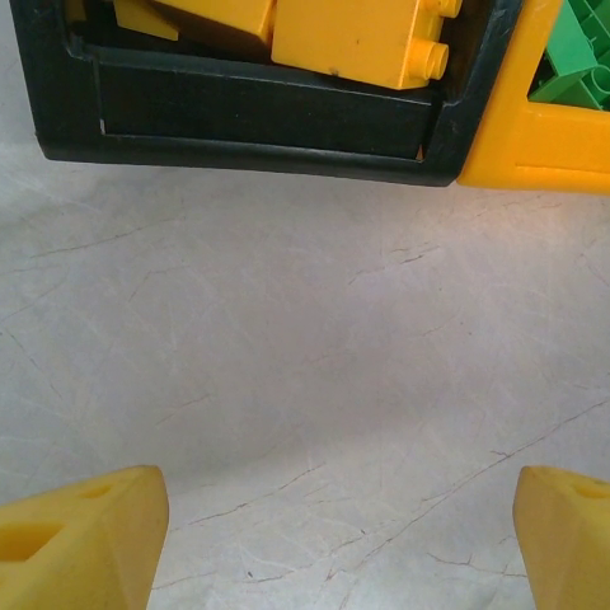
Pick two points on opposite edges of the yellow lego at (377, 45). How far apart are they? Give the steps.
Real span ≈ 4.7 cm
Edge pixels: (273, 45), (445, 45)
Span in the image = 445 - 273 = 172 px
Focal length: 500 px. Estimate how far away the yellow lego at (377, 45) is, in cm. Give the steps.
Distance from the camera = focal length · real span / span in the image = 500 · 4.7 / 172 = 13.7 cm
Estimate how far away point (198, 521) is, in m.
0.15
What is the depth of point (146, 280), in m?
0.15
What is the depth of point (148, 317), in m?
0.15
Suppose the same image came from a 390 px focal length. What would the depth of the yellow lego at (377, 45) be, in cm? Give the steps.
Distance from the camera = focal length · real span / span in the image = 390 · 4.7 / 172 = 10.7 cm
